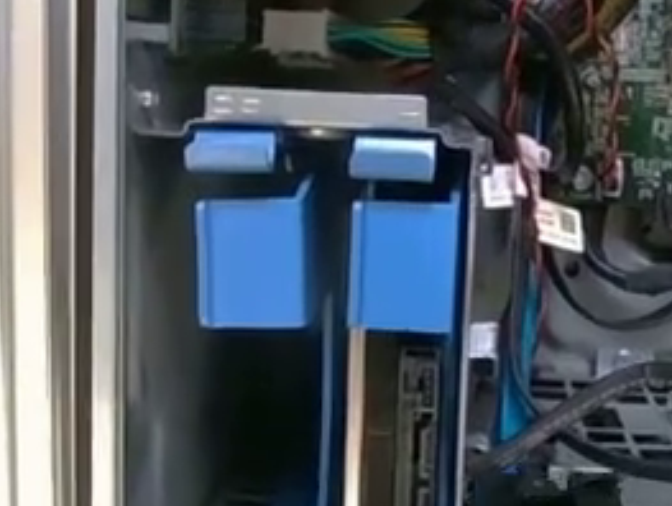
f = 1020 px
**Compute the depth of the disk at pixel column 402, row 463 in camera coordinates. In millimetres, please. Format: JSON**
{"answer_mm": 216}

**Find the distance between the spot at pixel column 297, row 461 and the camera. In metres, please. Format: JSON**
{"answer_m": 0.326}

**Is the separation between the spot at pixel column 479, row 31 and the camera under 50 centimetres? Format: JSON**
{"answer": true}

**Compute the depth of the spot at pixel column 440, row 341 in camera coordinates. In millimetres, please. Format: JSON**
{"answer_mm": 210}

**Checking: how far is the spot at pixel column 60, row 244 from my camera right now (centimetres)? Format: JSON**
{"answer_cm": 37.3}

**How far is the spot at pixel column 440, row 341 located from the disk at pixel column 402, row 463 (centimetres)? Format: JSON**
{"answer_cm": 2.8}

